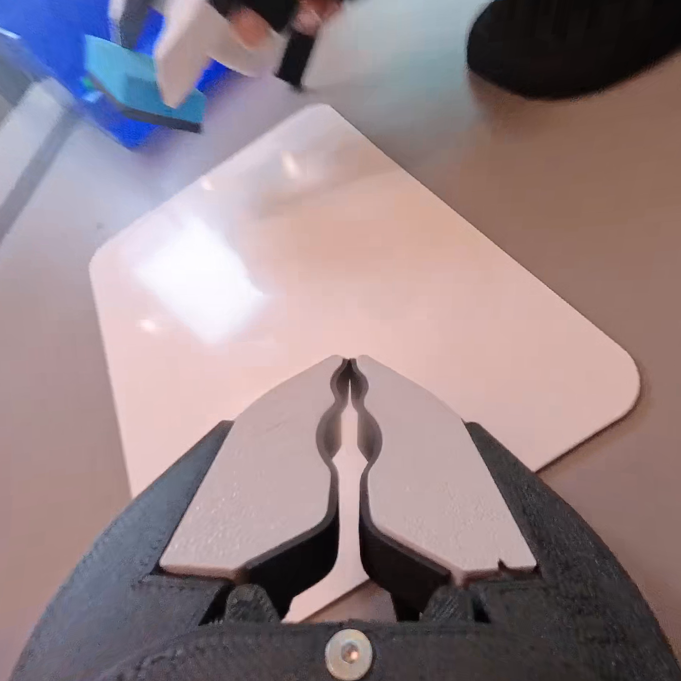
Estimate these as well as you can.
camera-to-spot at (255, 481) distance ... 77 mm.
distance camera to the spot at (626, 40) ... 232 mm.
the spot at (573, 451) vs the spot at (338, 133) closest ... The spot at (573, 451).
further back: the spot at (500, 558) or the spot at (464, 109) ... The spot at (464, 109).
